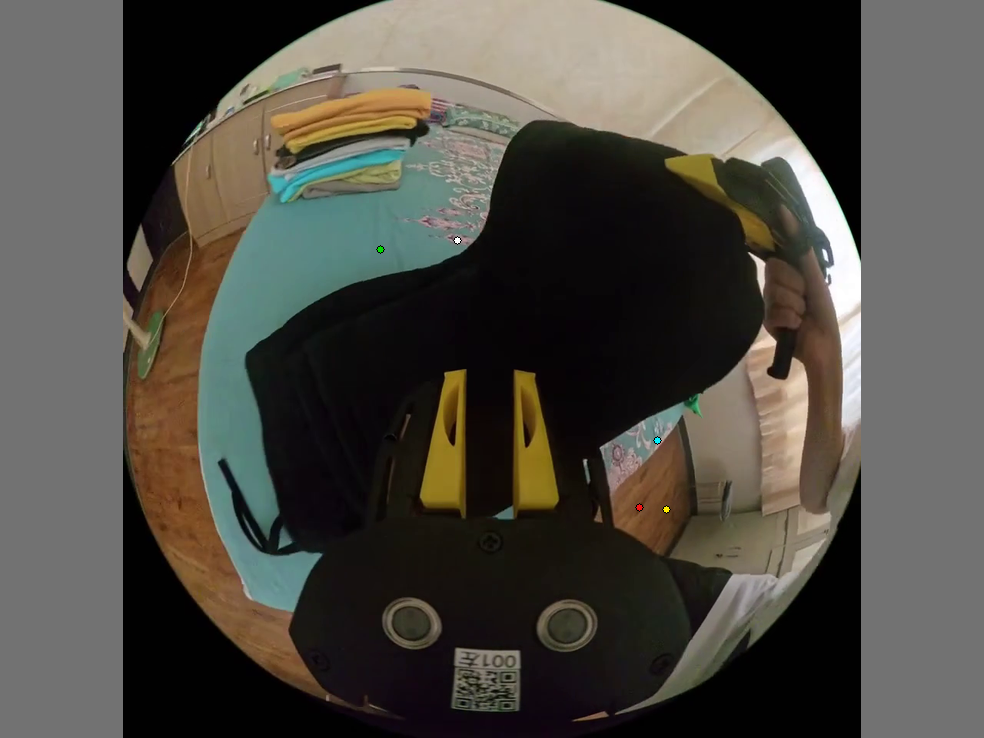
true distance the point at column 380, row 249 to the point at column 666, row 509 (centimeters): 212.3
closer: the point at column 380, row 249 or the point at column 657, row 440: point at column 380, row 249
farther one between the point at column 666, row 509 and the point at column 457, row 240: point at column 666, row 509
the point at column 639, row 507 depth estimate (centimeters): 101.7
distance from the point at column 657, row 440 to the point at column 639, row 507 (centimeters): 106.4
